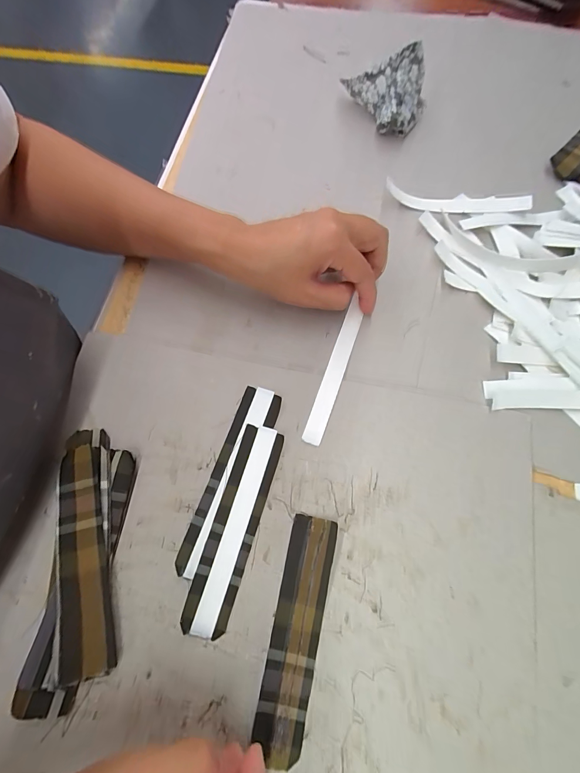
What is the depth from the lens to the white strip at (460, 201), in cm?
33.4
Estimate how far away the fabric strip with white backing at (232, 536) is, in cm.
24.8
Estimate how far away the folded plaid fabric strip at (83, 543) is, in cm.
23.7
